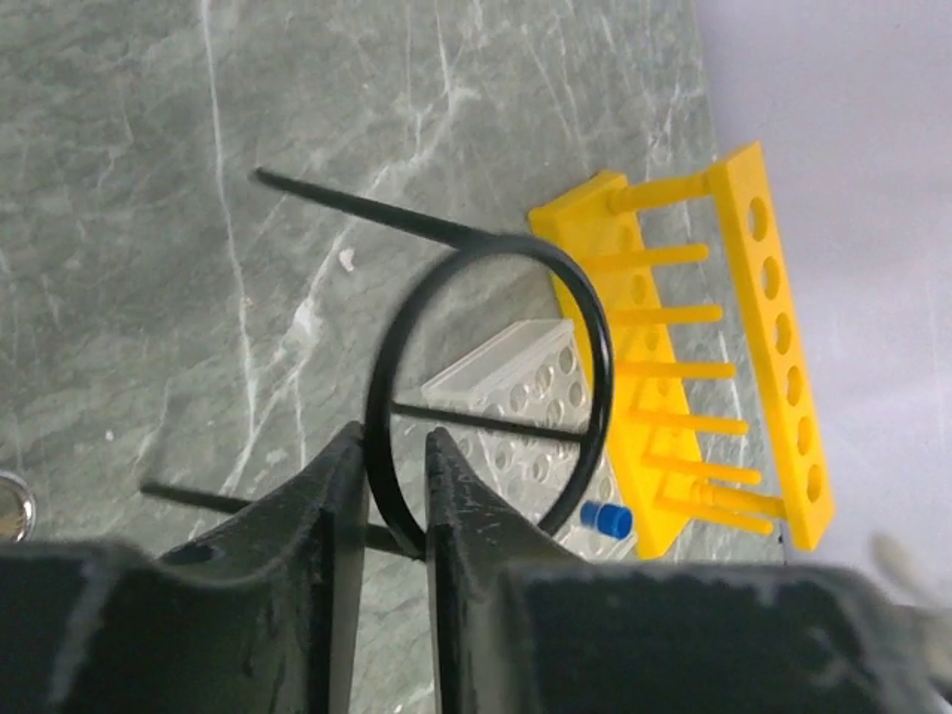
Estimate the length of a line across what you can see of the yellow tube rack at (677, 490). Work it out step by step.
Physical size ~ 21.0 cm
Opposite edges: (645, 184), (714, 522)
Size in the image = sqrt((714 - 645)**2 + (522 - 184)**2) = 345 px
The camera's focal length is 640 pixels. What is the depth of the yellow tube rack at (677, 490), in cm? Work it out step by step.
Depth = focal length * physical size / size in the image = 640 * 21.0 / 345 = 39.0 cm
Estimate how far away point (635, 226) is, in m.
0.382
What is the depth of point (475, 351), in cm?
31.6
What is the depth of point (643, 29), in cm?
41.2
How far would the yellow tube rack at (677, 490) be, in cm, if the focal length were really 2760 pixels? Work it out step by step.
Depth = focal length * physical size / size in the image = 2760 * 21.0 / 345 = 168.0 cm
